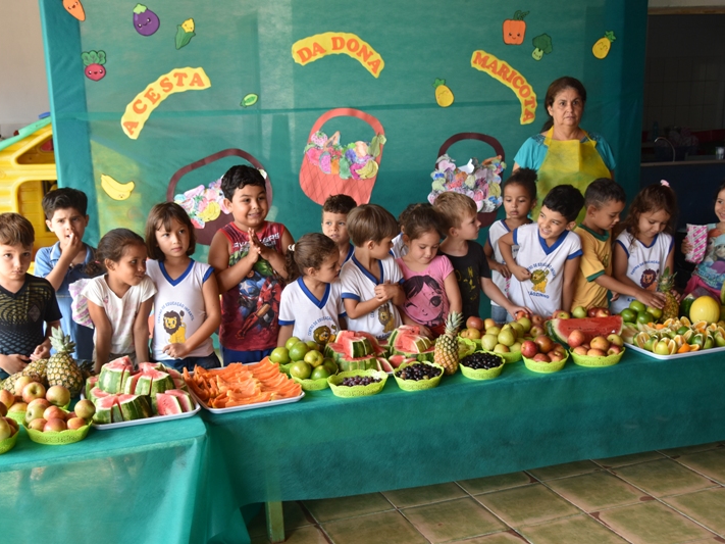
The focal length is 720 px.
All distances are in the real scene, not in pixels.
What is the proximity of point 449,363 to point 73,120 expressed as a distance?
364 centimetres

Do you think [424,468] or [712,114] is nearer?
[424,468]

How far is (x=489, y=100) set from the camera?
6177mm

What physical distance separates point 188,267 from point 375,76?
293cm

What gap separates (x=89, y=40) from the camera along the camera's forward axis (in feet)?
17.3

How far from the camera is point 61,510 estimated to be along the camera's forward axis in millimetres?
2506

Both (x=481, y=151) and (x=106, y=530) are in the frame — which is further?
(x=481, y=151)

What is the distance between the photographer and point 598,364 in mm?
3351

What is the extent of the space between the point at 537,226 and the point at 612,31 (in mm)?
2982

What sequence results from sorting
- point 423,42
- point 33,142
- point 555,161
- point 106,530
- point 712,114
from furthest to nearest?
point 712,114
point 33,142
point 423,42
point 555,161
point 106,530

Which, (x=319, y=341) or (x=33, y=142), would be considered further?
(x=33, y=142)

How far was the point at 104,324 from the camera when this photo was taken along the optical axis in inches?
134

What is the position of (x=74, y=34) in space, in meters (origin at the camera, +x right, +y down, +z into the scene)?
(-2.10, -1.73, 5.22)

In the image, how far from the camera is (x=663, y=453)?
4.00 metres

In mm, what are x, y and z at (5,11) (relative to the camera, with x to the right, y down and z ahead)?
(-5544, -4039, 11098)

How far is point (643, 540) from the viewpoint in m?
3.16

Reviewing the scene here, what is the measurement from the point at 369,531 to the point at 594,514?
41.7 inches

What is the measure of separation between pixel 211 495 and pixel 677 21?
9767mm

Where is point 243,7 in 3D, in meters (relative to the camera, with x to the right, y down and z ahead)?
(-0.92, -2.04, 5.54)

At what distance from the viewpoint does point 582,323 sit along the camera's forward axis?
356cm

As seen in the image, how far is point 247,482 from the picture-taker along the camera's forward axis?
115 inches

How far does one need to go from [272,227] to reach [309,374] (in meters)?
1.12

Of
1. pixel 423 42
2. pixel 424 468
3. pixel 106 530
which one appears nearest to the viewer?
pixel 106 530
